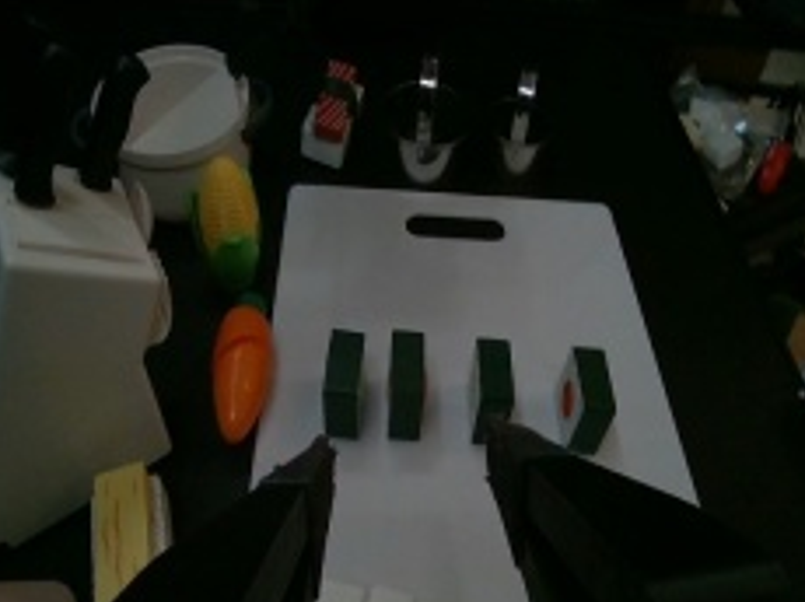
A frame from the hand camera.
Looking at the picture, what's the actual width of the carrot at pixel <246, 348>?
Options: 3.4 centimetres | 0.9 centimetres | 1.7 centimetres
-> 3.4 centimetres
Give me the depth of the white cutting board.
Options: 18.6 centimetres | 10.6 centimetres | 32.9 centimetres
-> 32.9 centimetres
